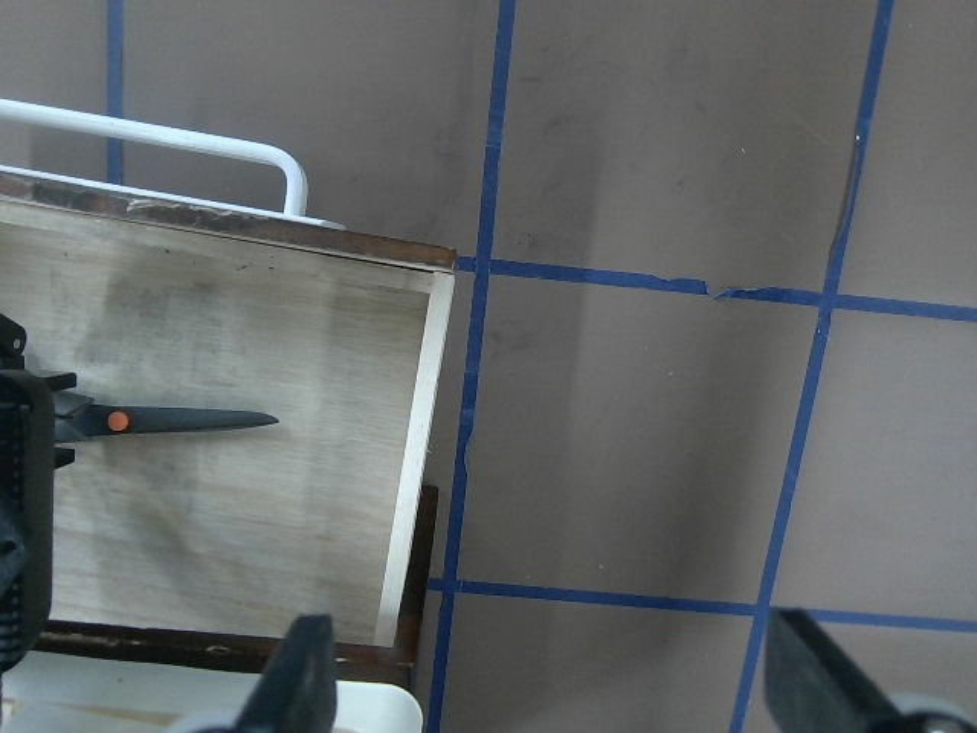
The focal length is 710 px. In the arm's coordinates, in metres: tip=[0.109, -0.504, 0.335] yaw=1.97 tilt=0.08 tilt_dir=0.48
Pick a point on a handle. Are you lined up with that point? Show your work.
Handle: pixel (28, 113)
Spot straight below the gripper: (507, 369)
Offset right in the picture ≈ -0.219 m
Offset up in the picture ≈ 0.148 m
Picture right, in the arm's axes = (cos(yaw), sin(yaw)) = (cos(1.97), sin(1.97)) = (-0.389, 0.921)
Picture up, in the arm's axes = (-sin(yaw), cos(yaw)) = (-0.921, -0.389)
Move = offset right × picture right + offset up × picture up = -0.219 × (-0.389, 0.921) + 0.148 × (-0.921, -0.389) = (-0.051, -0.259) m
Goal = tip + move = (0.109, -0.504) + (-0.051, -0.259) = (0.058, -0.763) m
Length of the move = √((-0.051)² + (-0.259)²) = 0.264 m
Lined up (within 0.02 m)? 0.264 ≥ 0.02, so no
